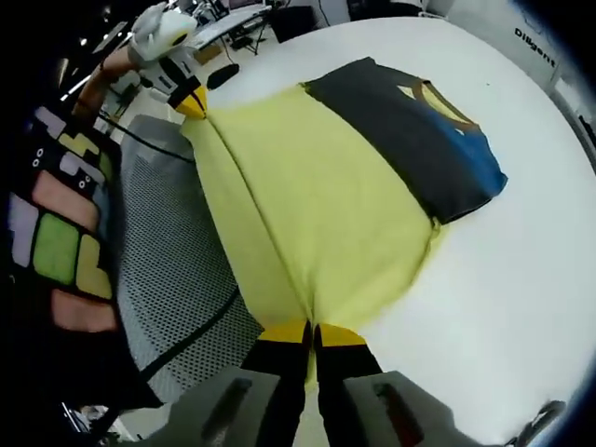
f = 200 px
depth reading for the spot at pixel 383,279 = 164 mm.
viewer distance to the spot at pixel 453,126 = 202 mm.
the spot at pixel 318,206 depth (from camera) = 185 mm.
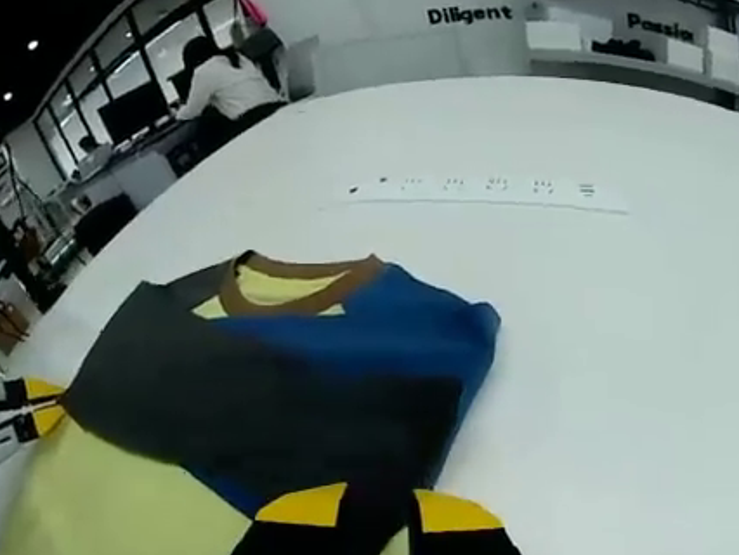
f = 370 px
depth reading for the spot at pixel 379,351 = 193 mm.
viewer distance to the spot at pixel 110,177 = 1908 mm.
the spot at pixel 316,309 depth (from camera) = 238 mm.
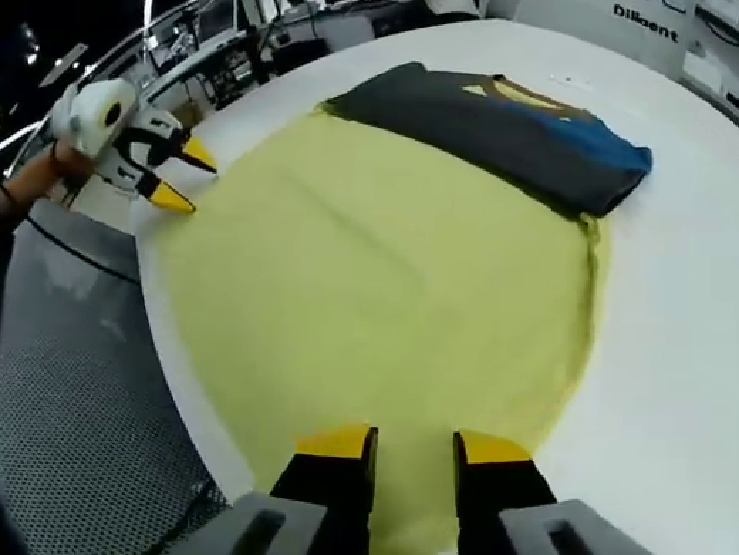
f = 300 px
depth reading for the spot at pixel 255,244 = 212 mm.
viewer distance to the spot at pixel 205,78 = 2547 mm.
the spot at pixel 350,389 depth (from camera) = 139 mm.
